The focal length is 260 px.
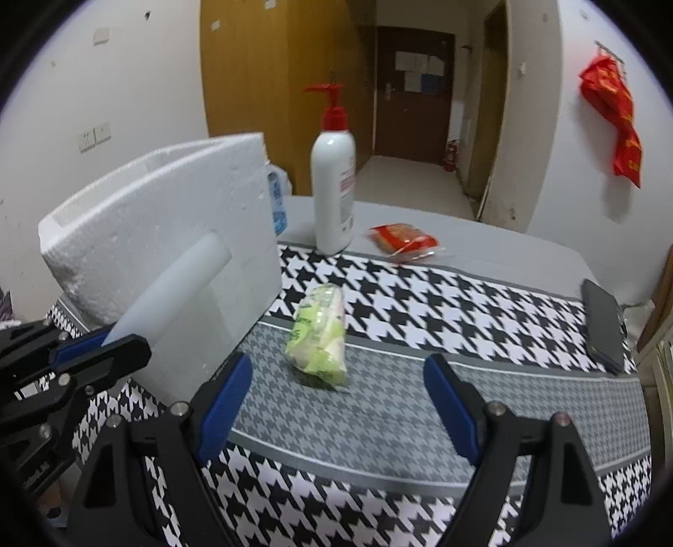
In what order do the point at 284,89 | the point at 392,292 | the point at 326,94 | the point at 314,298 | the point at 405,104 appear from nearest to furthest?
the point at 314,298, the point at 392,292, the point at 284,89, the point at 326,94, the point at 405,104

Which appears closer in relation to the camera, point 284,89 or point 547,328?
point 547,328

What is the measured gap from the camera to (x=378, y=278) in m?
0.285

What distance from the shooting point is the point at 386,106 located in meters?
2.895

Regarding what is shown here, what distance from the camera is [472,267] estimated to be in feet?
0.984

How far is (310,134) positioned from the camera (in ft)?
4.614

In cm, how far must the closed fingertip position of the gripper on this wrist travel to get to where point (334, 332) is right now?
6.7

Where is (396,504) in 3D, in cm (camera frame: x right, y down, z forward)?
(3.9, 14.4, 12.1)

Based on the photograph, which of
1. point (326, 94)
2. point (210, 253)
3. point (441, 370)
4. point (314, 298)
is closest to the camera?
point (441, 370)

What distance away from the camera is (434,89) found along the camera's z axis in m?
2.520

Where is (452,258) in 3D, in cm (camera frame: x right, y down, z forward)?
(15.1, -3.7, 31.4)

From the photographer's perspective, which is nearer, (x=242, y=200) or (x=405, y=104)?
(x=242, y=200)

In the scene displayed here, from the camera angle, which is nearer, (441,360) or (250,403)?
(441,360)

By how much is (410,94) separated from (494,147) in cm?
157.0

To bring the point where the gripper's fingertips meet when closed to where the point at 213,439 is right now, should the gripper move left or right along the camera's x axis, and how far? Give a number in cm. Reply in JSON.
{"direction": "left", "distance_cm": 4.3}

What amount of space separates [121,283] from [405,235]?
0.965ft

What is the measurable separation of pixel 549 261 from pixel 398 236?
273 millimetres

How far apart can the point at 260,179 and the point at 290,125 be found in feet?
4.085

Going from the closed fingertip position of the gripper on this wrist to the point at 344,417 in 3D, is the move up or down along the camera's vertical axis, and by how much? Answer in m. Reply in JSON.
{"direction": "down", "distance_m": 0.060}

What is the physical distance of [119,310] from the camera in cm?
10.5

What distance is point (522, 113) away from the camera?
3.104ft

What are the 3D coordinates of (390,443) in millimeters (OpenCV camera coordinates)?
(38, 112, 156)

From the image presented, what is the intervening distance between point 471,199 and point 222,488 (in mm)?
2882

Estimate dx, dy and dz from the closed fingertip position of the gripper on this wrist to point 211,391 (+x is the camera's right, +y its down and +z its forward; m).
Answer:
(-0.048, 0.003, -0.046)

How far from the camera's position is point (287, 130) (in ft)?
3.842

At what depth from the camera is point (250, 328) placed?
235 millimetres

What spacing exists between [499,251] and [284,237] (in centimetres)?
31.9
